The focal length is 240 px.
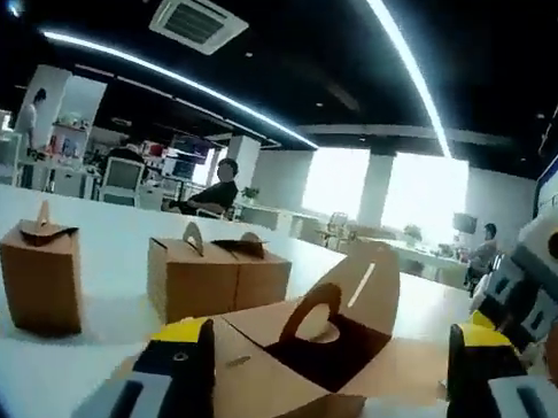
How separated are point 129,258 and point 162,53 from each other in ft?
11.275

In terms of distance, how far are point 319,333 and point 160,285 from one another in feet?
0.628

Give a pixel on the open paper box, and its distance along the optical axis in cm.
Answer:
(308, 362), 11.7 cm

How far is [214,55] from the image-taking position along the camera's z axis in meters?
2.676

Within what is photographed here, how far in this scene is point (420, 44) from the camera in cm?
160.7

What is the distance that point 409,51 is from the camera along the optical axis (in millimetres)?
1569

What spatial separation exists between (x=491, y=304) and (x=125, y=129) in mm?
6479

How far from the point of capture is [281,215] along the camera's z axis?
13.582 ft

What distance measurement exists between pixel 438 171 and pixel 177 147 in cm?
437.9

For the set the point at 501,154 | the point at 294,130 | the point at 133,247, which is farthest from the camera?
the point at 294,130

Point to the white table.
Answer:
[113, 253]

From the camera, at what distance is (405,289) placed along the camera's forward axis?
0.589 m

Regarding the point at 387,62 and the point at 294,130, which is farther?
the point at 294,130

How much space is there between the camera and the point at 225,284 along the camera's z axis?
28.3cm

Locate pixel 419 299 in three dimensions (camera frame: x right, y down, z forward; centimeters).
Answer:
(34.9, 23.3, 51.2)

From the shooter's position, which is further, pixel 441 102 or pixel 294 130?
pixel 294 130

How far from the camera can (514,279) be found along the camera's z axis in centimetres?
11.9

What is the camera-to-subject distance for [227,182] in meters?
2.684

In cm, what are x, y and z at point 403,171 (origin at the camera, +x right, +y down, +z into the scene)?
(236.4, -73.8, 418.7)
